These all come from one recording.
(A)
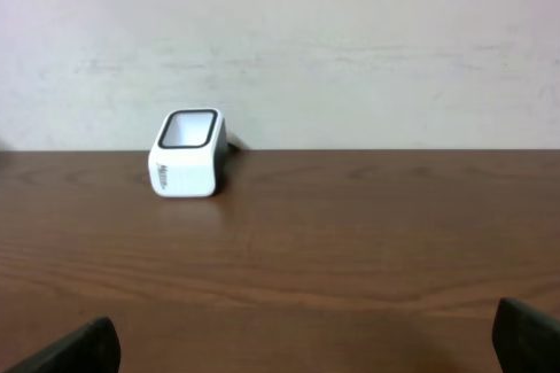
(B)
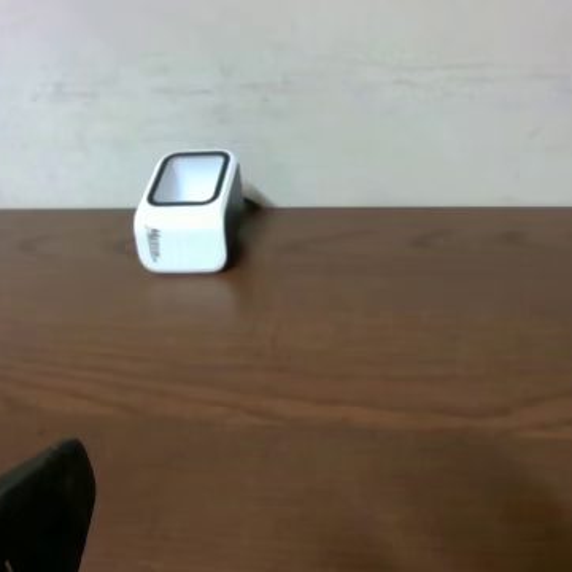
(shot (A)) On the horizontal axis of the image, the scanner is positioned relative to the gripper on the left.
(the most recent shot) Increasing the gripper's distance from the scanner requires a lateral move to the right.
